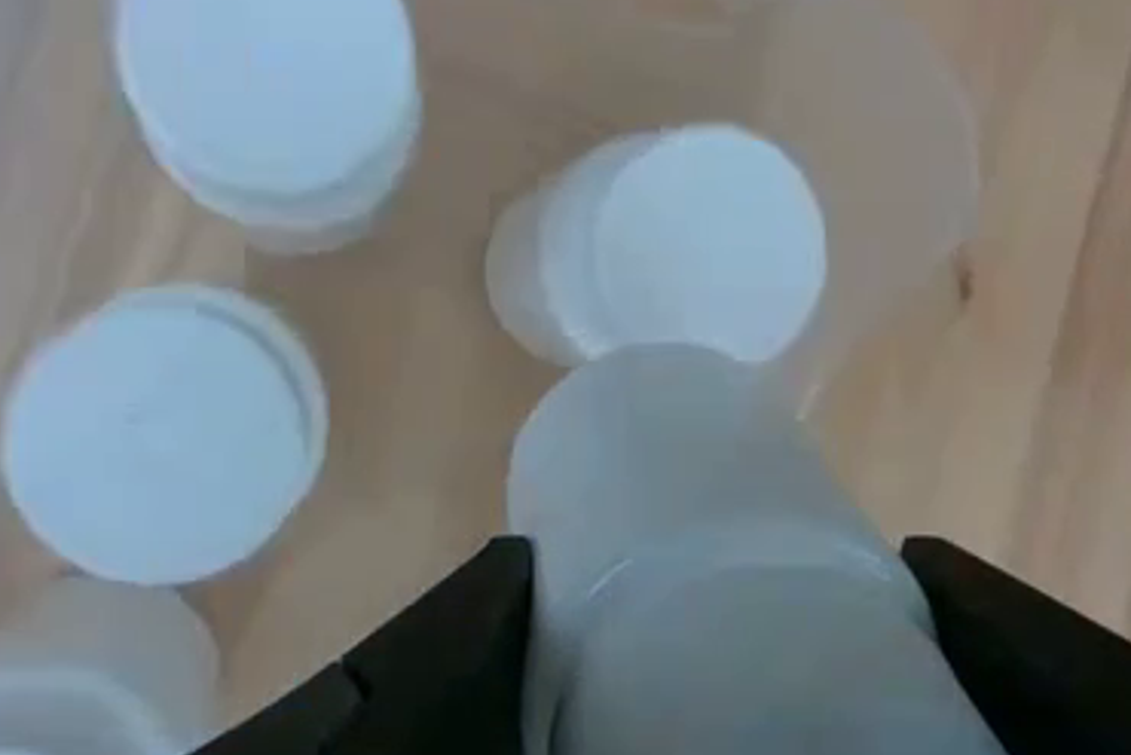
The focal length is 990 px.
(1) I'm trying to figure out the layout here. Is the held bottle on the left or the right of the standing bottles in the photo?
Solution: right
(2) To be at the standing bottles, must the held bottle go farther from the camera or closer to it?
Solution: farther
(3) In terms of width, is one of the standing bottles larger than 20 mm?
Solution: Yes.
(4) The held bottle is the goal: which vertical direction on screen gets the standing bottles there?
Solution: down
